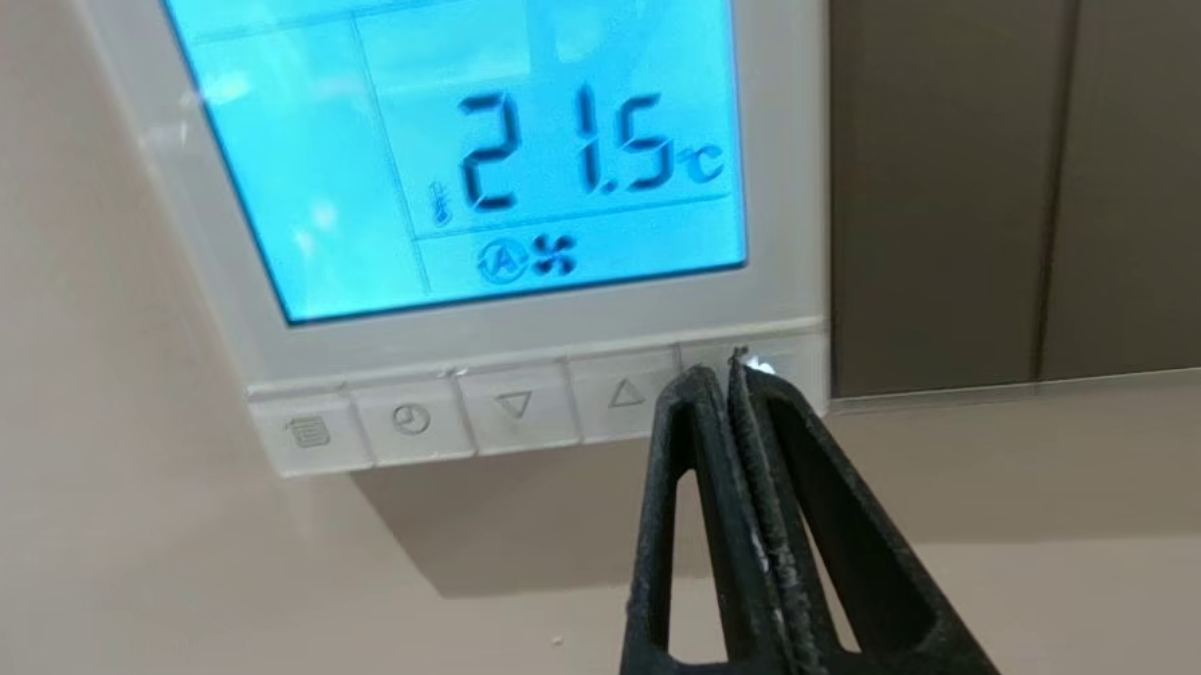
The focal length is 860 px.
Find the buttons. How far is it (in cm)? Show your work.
Location: (541, 405)
Endpoints: (468, 418), (571, 400)
Apparent span = √((571 - 468)² + (418 - 400)²) = 105 px
Physical span ≈ 1.6 cm
Distance from the camera = focal length × physical span / apparent span = 860 × 1.6 / 105 = 13.1 cm
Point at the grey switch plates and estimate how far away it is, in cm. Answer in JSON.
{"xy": [1145, 157], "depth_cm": 11.1}
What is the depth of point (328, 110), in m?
0.107
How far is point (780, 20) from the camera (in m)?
0.101
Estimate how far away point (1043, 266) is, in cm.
11.9
